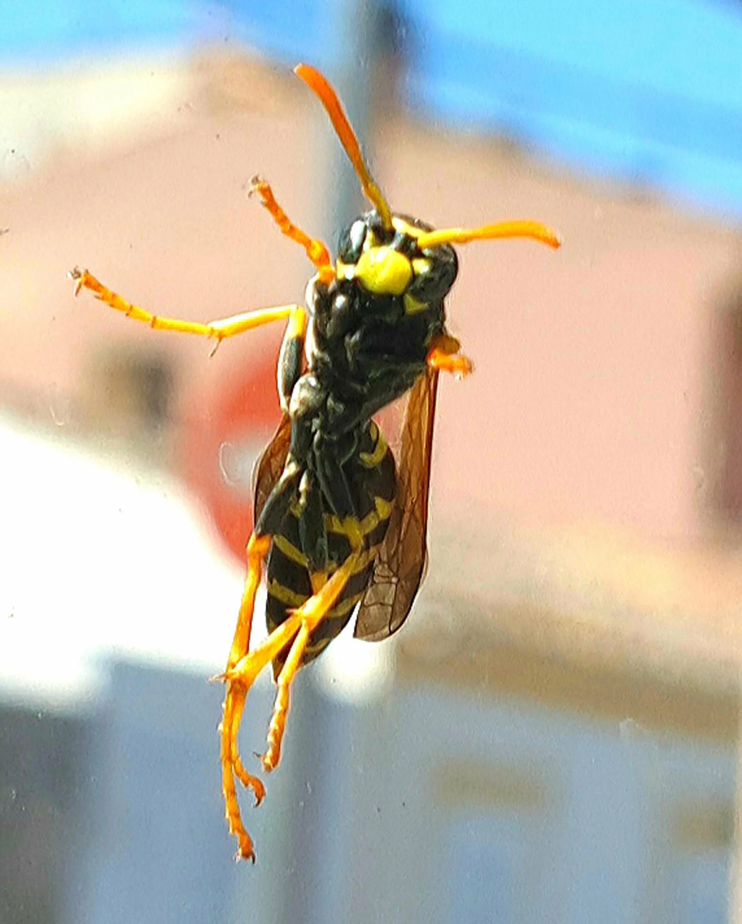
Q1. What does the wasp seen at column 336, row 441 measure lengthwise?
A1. 2.3 cm

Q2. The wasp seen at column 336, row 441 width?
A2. 1.1 cm

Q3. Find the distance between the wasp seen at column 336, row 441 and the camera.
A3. 6.8 cm

